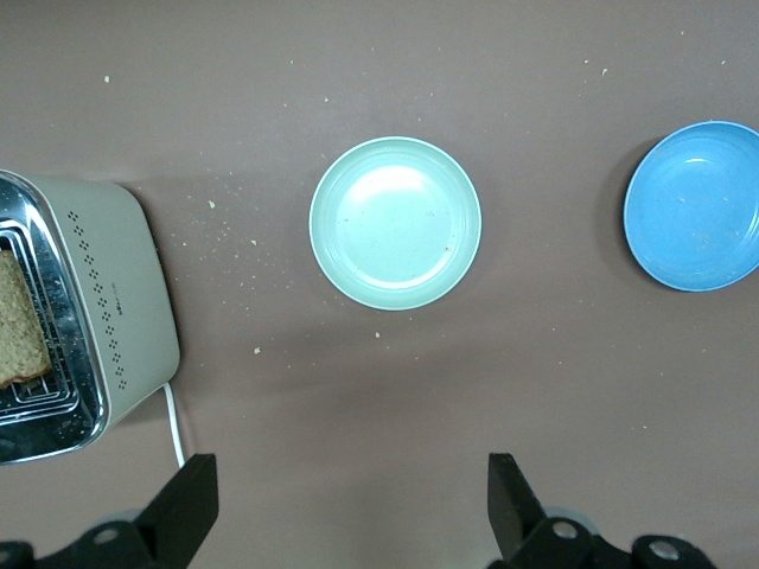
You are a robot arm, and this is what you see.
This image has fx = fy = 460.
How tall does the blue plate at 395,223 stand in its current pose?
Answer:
16 mm.
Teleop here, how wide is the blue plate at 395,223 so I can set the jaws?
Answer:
198 mm.
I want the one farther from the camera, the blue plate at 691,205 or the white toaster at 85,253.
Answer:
The blue plate.
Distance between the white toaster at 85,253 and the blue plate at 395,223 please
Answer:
316 mm.
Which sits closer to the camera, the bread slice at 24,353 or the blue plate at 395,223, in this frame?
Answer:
The bread slice.
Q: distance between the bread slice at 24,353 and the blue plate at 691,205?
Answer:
707 mm.
